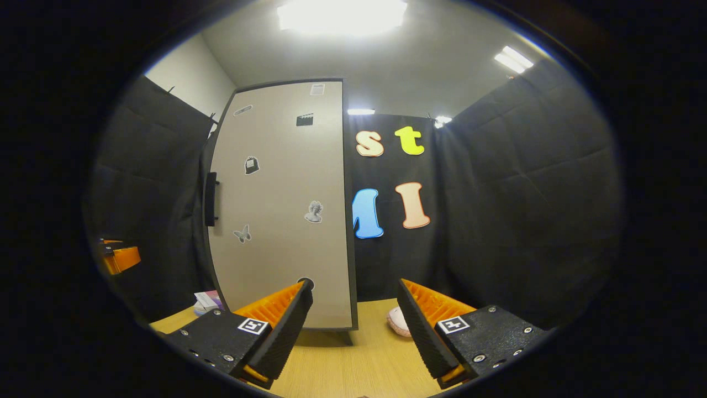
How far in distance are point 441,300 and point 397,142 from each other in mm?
1249

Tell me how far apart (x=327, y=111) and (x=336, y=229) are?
1.132 ft

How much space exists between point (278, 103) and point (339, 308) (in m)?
0.644

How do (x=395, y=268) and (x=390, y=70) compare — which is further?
(x=390, y=70)

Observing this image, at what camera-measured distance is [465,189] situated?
70.8 centimetres

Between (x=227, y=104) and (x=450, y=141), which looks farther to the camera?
(x=450, y=141)

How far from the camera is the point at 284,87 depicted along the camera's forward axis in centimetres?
40.3

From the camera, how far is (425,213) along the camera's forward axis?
0.943 meters

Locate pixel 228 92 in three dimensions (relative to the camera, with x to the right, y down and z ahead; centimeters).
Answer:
(-195.1, -195.0, 166.7)

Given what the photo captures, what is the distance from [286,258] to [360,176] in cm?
88.1

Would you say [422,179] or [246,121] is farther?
[422,179]

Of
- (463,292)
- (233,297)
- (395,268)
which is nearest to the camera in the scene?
(233,297)

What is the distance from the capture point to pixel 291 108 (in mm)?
400

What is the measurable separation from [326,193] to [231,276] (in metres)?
0.355

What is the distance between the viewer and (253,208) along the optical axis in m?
0.367

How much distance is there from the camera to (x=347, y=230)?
38.7 cm

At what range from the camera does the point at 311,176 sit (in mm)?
391

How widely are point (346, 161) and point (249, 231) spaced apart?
0.970 feet

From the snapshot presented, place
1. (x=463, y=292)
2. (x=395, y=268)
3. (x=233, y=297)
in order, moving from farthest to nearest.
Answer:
(x=395, y=268)
(x=463, y=292)
(x=233, y=297)

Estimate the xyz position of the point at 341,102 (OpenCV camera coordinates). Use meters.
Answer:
(-0.037, -0.317, 0.418)

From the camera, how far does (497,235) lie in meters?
0.526

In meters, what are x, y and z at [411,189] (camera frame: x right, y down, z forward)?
(0.357, -0.099, 1.063)

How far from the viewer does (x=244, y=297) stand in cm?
33.6
